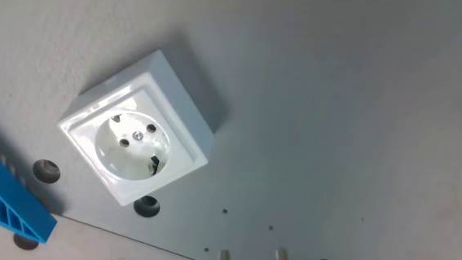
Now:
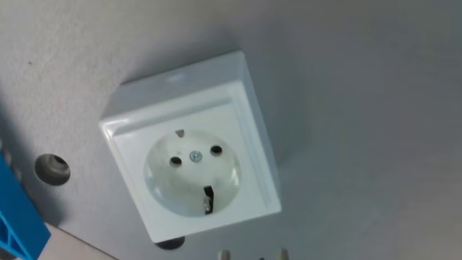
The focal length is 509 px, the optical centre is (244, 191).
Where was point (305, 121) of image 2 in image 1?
[223, 93]
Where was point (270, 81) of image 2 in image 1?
[187, 67]
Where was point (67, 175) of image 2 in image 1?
[58, 174]
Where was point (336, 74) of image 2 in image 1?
[235, 51]
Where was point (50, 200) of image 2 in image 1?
[50, 195]
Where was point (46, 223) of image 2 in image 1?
[51, 214]
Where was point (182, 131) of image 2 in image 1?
[116, 117]
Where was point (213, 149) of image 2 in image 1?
[148, 127]
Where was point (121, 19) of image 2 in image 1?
[65, 47]
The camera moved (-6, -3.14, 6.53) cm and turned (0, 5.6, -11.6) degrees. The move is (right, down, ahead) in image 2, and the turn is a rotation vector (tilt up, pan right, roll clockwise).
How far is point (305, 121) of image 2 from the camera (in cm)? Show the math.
Match in image 1: (223, 93)
Lens distortion: small
Without the rotation = (223, 93) rotated by (0, -5.6, 11.6) degrees = (194, 85)
Disparity in x = 194 - 305 = -111 px
Pixels from centre = 194 - 244 = -50 px
Depth = (focal length * move right - pixels from centre * move ahead) / disparity = (509 * (-6) - (-50) * 6.53) / (-111) = (-3054 - (-326.5)) / (-111) = -2727.5 / (-111) = 24.6 cm
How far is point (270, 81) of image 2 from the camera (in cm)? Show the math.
Match in image 1: (187, 67)
Lens distortion: small
Without the rotation = (187, 67) rotated by (0, -5.6, 11.6) degrees = (163, 51)
Disparity in x = 163 - 270 = -107 px
Pixels from centre = 163 - 244 = -81 px
Depth = (focal length * move right - pixels from centre * move ahead) / disparity = (509 * (-6) - (-81) * 6.53) / (-107) = (-3054 - (-528.93)) / (-107) = -2525.07 / (-107) = 23.6 cm
